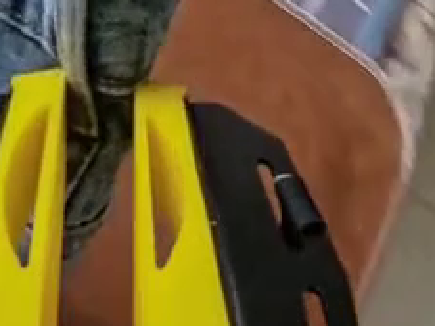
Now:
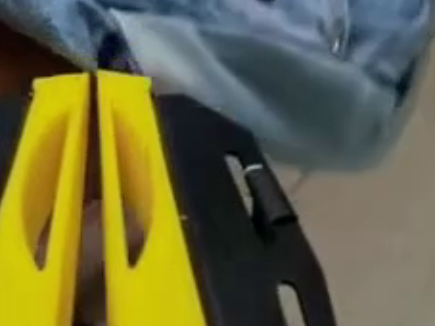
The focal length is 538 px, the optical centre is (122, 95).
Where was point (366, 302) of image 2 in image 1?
out of view
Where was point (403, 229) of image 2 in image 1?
out of view
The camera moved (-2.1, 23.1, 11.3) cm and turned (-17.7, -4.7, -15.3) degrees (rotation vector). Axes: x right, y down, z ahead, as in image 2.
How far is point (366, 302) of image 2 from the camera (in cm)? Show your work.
In image 1: out of view, so can't triangulate
Depth ≈ 95.1 cm
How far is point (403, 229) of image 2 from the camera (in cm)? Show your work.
In image 1: out of view, so can't triangulate
Depth ≈ 99.5 cm
